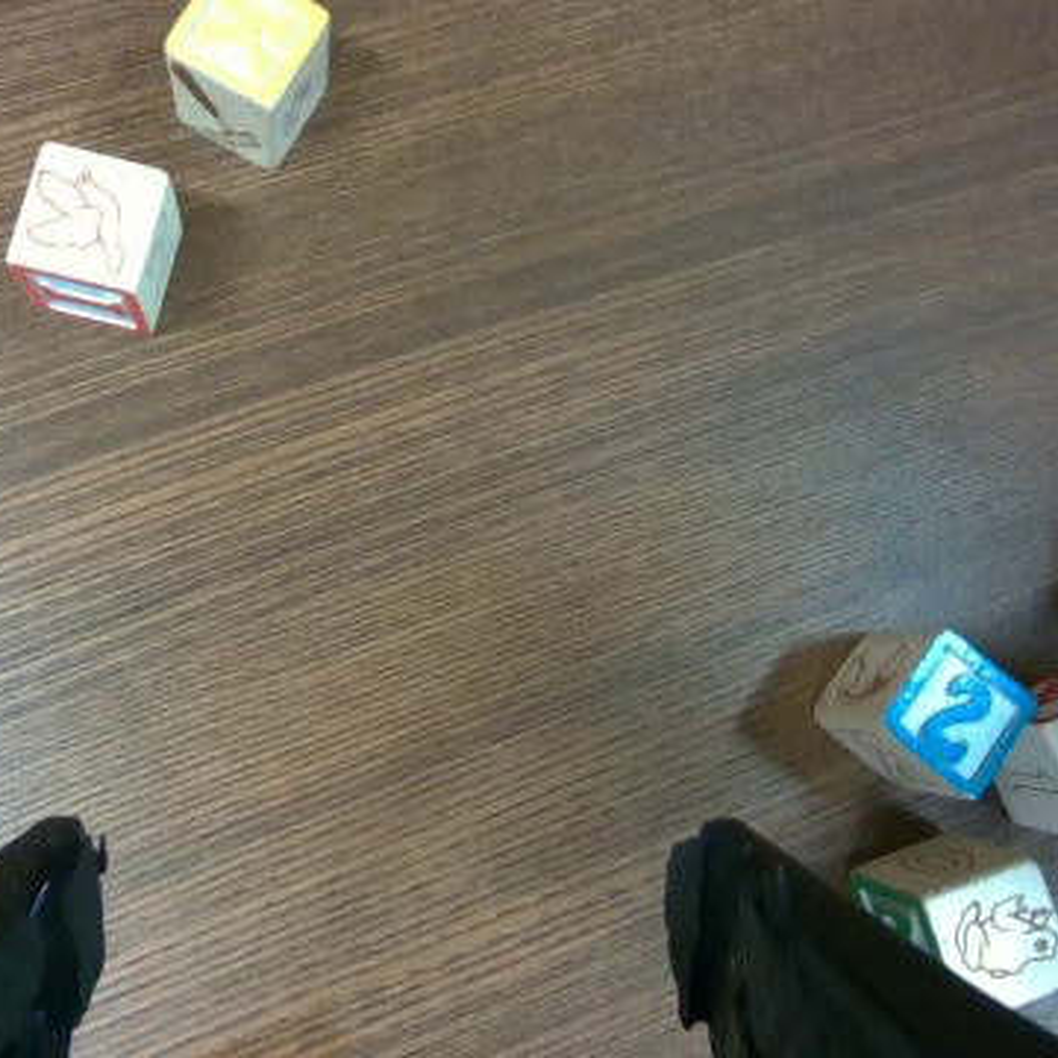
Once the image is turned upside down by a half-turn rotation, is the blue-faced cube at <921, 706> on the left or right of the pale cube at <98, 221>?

Left

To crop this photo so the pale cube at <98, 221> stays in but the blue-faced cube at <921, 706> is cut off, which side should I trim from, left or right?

Right

